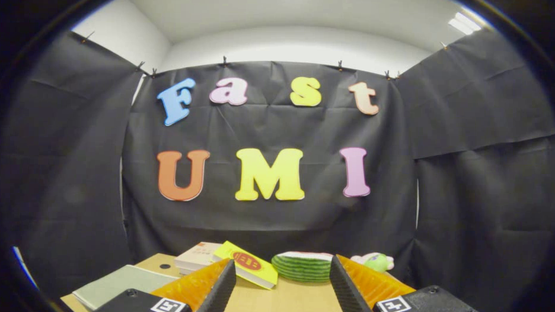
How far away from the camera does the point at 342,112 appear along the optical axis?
44.31 inches

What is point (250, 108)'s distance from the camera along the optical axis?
3.727 ft

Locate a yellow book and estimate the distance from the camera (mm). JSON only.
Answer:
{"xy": [247, 263], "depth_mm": 612}

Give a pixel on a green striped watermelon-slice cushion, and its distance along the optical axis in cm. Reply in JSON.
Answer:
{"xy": [303, 266], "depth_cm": 59.4}

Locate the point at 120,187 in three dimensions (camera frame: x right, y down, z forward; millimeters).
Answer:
(-1022, 181, 947)

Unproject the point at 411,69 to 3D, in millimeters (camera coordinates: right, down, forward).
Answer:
(926, -767, 1008)

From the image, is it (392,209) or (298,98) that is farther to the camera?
(298,98)

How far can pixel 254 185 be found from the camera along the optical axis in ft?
3.29

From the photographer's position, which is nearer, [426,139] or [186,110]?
[426,139]

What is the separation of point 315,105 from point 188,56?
4.227 feet

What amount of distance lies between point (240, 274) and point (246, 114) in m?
0.95

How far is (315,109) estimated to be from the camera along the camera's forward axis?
1.14m

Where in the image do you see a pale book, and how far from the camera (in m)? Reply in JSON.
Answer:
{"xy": [198, 257], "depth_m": 0.596}

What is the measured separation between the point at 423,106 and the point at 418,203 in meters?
0.72

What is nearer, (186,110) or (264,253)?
(264,253)

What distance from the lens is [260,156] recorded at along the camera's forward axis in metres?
1.05

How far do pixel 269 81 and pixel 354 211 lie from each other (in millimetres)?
1047

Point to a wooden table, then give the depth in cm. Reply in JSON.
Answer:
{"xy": [287, 303], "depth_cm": 43.8}

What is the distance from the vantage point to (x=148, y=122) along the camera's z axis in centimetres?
113.0

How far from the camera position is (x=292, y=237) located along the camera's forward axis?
91.5 centimetres

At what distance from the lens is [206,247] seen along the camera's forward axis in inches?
28.27

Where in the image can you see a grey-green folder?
(115, 285)
